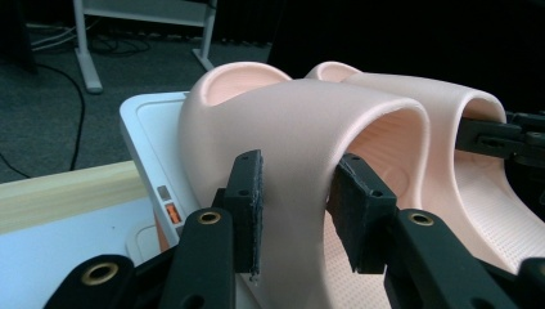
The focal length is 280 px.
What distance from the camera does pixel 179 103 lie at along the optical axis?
0.675 ft

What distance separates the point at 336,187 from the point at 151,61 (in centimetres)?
200.7

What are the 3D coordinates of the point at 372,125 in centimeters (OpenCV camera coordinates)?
(5.5, -1.5, 15.1)

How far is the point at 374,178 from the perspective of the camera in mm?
79

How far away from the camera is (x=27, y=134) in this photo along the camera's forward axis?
3.705 ft

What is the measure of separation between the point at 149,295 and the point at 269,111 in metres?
0.071

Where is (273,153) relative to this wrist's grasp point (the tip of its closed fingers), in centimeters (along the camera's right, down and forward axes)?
(-1.0, -0.7, -1.8)

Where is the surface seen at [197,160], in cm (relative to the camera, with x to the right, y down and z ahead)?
(-3.5, 0.3, 13.3)

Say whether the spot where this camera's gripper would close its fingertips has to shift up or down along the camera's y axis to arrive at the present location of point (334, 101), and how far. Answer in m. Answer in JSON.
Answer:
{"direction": "up", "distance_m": 0.025}

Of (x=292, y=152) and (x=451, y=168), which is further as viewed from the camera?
(x=451, y=168)

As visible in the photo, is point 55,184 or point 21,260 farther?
point 55,184

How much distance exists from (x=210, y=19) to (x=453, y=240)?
2036 mm

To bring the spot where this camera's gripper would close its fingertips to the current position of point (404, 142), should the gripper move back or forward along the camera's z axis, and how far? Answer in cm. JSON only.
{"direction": "forward", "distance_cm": 2.4}

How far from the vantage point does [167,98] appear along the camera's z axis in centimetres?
20.6

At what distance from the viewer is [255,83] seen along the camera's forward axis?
0.641 feet

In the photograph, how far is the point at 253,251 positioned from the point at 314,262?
0.019 m

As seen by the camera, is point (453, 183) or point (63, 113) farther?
point (63, 113)

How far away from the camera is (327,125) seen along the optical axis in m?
0.089

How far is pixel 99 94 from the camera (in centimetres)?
143.4

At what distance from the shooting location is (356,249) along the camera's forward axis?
0.251ft

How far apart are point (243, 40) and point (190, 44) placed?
18.31 inches

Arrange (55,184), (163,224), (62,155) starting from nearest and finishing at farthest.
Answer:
1. (163,224)
2. (55,184)
3. (62,155)

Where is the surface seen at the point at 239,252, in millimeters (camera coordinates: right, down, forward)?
(-8, 27, 75)

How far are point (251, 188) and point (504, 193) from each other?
21.2 centimetres

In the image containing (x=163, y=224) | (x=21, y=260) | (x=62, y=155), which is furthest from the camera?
(x=62, y=155)

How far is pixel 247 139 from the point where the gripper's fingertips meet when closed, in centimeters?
2.4

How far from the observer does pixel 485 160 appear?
0.204 metres
